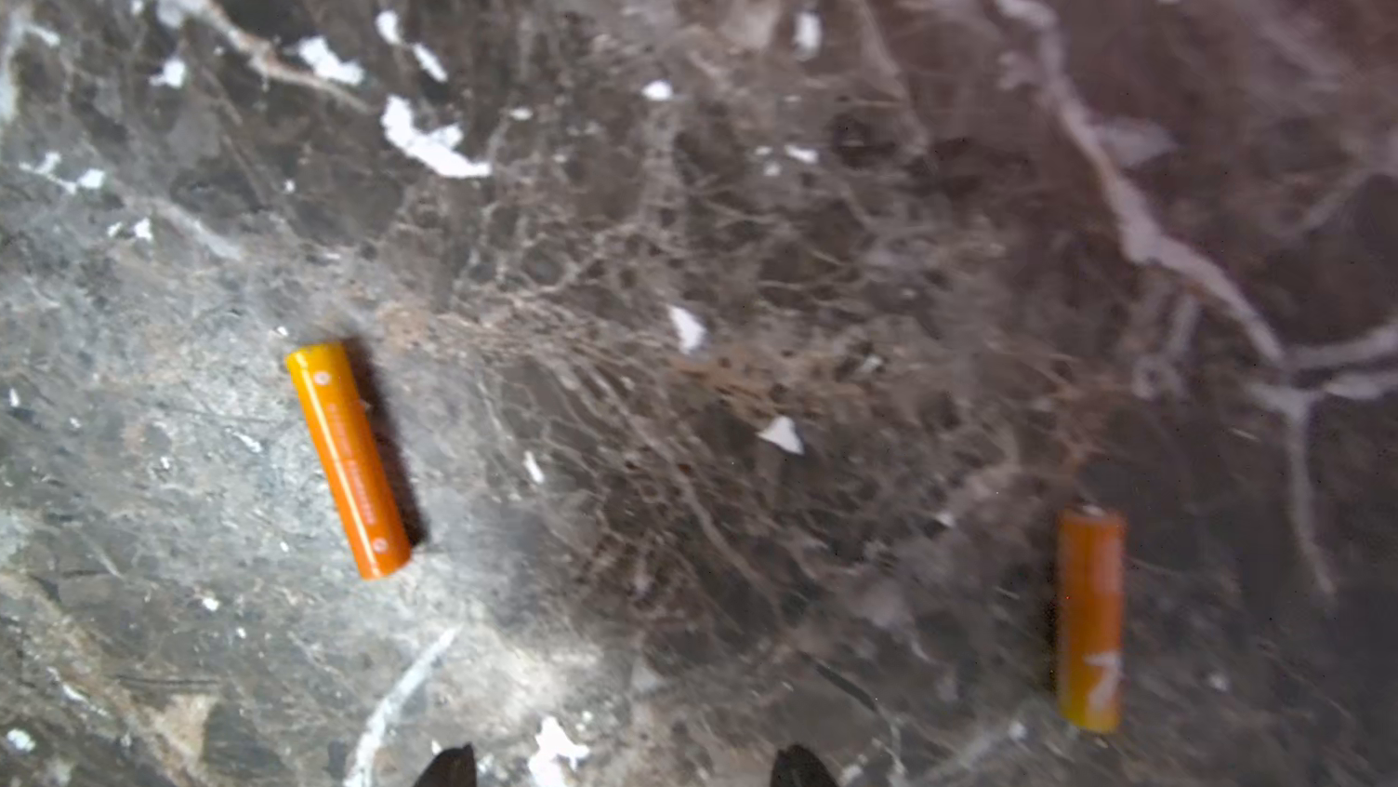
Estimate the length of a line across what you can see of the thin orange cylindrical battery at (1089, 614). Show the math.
Physical size ≈ 4.4 cm
Opposite edges: (1087, 729), (1092, 507)
Size in pixels = √((1092 − 1087)² + (729 − 507)²) = 222 px
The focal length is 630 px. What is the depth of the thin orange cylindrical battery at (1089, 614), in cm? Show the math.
Distance from the camera = focal length × physical size / size in pixels = 630 × 4.4 / 222 = 12.5 cm
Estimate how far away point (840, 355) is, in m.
0.124
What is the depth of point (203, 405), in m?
0.124
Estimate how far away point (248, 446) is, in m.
0.125
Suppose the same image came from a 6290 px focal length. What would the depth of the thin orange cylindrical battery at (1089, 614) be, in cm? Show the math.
Distance from the camera = focal length × physical size / size in pixels = 6290 × 4.4 / 222 = 124.7 cm
